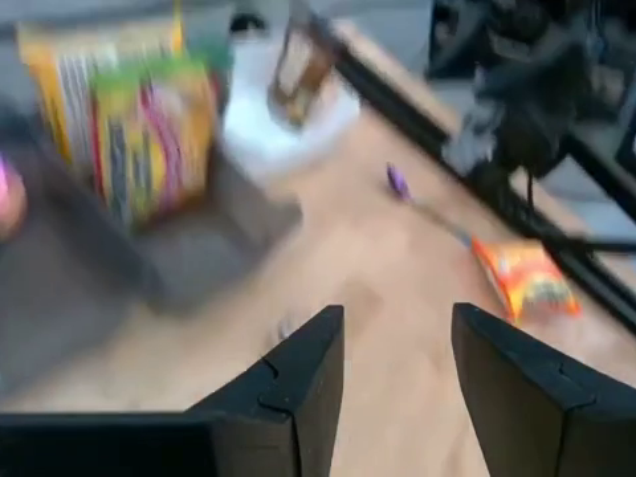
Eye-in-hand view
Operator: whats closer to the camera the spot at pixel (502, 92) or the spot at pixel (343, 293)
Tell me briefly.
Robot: It's the spot at pixel (502, 92).
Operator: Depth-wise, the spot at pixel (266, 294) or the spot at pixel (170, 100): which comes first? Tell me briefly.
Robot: The spot at pixel (170, 100), it seems.
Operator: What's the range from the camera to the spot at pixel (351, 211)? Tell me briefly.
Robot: About 52.7 centimeters.
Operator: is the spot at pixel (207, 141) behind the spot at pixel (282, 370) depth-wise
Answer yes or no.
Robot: Yes
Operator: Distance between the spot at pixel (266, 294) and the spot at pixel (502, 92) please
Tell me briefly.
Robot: Straight line: 26.8 centimeters.
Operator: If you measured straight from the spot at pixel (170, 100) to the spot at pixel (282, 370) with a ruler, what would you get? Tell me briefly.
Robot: approx 32.5 centimeters
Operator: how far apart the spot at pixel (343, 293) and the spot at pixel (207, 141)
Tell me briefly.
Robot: I get 20.1 centimeters.
